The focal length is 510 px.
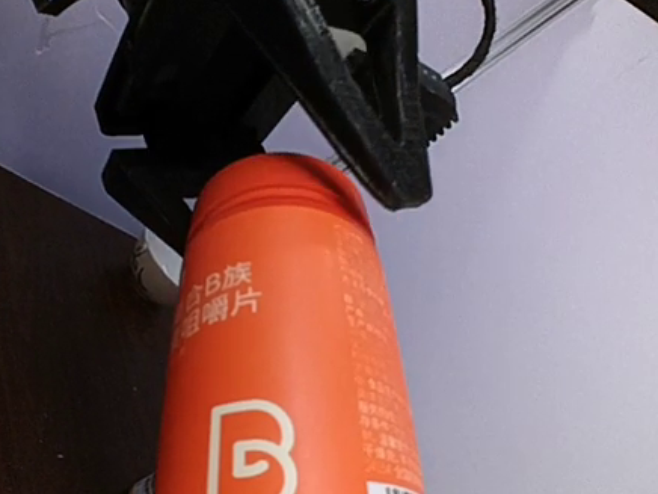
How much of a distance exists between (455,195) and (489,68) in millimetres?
261

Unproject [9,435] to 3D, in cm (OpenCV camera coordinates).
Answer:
(-25.2, 14.8, 33.1)

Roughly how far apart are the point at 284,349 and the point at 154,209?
9.8 centimetres

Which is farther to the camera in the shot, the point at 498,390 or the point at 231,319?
the point at 498,390

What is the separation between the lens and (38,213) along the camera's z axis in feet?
1.796

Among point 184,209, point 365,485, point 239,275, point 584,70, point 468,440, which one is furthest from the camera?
point 584,70

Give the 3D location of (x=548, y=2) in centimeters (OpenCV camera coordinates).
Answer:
(41.4, -45.5, 82.5)

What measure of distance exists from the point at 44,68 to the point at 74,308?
298 mm

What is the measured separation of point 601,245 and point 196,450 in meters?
0.735

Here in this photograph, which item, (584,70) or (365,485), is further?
(584,70)

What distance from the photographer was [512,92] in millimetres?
826

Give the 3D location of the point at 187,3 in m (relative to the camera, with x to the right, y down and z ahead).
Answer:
(-0.038, -0.069, 0.130)

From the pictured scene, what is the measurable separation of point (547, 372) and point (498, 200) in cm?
27.3

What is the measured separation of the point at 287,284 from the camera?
0.316 ft

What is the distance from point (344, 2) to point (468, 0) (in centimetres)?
74.5

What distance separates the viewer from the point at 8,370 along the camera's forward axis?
0.373 m

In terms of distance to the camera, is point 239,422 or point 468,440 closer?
point 239,422

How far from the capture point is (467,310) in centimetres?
73.1

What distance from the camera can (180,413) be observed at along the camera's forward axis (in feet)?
0.275

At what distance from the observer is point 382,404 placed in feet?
0.282

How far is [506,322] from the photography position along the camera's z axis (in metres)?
0.698

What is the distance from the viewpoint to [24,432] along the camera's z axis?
348 millimetres

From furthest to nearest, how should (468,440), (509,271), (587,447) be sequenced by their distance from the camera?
(509,271) → (468,440) → (587,447)
